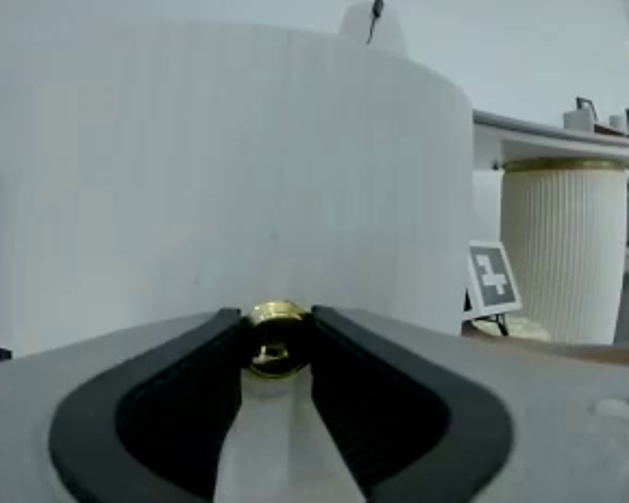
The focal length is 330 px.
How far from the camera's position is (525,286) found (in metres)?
0.68

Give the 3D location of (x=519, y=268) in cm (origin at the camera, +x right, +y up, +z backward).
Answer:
(44.4, -5.7, -68.8)

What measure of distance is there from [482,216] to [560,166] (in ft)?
1.71

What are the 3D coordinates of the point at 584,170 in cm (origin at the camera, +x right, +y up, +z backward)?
(53.6, 12.3, -54.9)

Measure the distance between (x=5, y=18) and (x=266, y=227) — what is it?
1.17 metres

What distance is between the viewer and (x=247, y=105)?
112 millimetres

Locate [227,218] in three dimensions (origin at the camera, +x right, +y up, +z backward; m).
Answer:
(-0.032, 0.011, -0.119)

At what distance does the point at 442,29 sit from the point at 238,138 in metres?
1.21

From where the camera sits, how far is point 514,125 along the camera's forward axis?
16.43 inches

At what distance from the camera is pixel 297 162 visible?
12.0cm

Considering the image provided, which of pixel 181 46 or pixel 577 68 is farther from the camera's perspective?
pixel 577 68

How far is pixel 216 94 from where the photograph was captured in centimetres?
11.0

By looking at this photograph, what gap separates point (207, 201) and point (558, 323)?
0.77 metres

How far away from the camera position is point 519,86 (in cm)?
108.1

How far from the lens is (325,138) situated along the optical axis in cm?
12.1

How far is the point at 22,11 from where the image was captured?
565 millimetres

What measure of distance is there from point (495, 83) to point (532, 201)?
68.1 cm

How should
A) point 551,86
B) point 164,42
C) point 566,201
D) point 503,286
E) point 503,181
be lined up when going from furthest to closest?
point 551,86
point 503,181
point 566,201
point 503,286
point 164,42

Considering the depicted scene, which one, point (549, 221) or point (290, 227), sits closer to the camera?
point (290, 227)

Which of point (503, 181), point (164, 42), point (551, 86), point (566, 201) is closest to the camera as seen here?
point (164, 42)

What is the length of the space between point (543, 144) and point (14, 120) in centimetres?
121.0

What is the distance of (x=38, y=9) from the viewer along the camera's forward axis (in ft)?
1.90

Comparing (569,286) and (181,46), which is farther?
(569,286)
